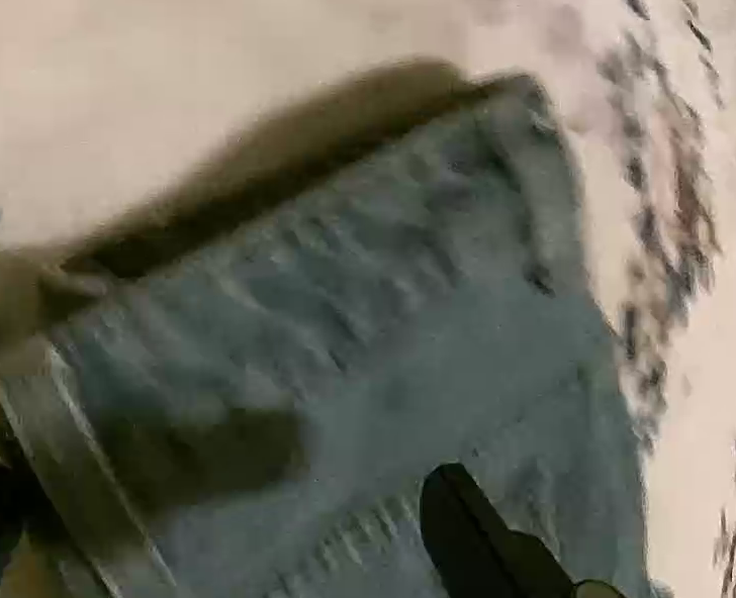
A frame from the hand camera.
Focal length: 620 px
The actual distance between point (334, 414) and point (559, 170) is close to 4 inches.
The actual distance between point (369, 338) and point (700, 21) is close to 20 inches.
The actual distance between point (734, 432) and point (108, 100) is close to 18 inches.
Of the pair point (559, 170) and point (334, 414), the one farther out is point (559, 170).
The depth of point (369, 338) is 5 inches.
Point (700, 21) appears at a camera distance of 18 inches.
